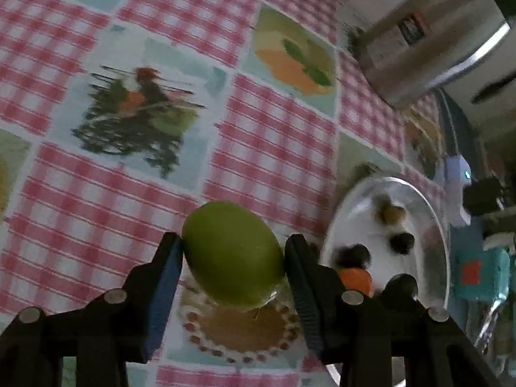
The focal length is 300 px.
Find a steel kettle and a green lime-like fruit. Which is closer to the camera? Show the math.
Steel kettle: pixel (452, 22), depth ≈ 24.9 cm
Green lime-like fruit: pixel (234, 256), depth ≈ 10.5 cm
Compare the depths: 10.5 < 24.9
Closer to the camera: green lime-like fruit
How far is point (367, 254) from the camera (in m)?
0.241
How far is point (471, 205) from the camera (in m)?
0.331
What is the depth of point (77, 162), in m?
0.184
